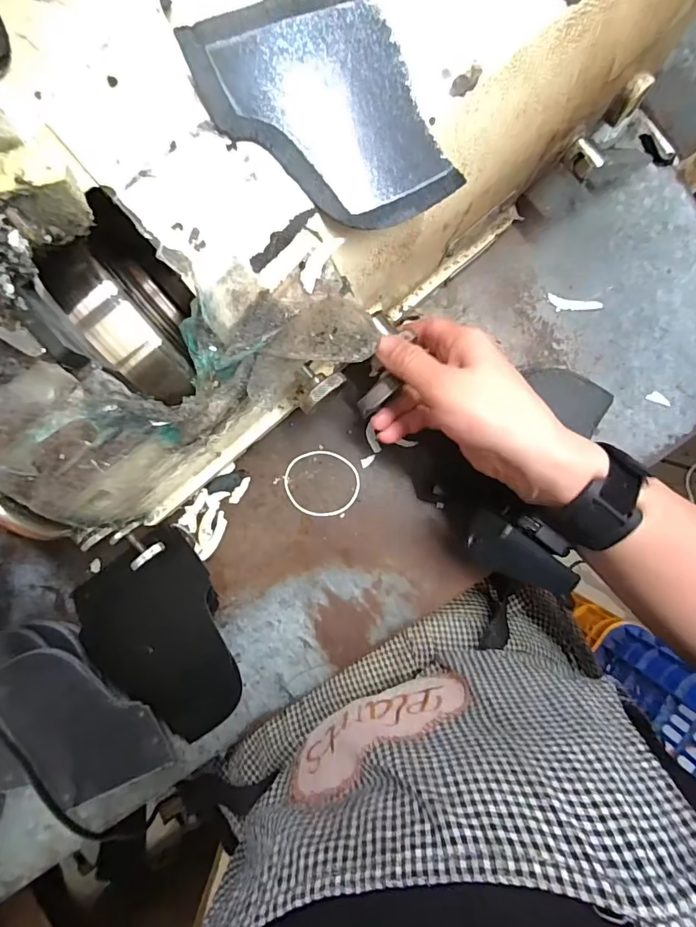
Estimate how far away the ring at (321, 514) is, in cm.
36.0
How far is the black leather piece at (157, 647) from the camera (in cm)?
35.1
